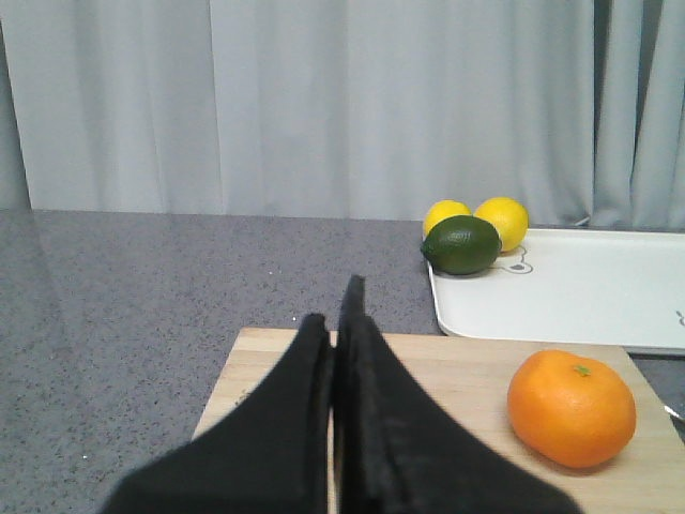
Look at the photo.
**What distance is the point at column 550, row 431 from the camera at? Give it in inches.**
Somewhere near 12.5 in.

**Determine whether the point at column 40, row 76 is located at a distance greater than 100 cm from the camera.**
No.

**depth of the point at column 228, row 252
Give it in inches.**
About 26.0 in from the camera.

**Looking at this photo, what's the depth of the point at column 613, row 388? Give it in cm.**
Maybe 32.2 cm.

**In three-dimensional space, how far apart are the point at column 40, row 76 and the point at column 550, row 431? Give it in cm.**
Roughly 74.8 cm.

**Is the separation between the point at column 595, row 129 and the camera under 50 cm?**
No.

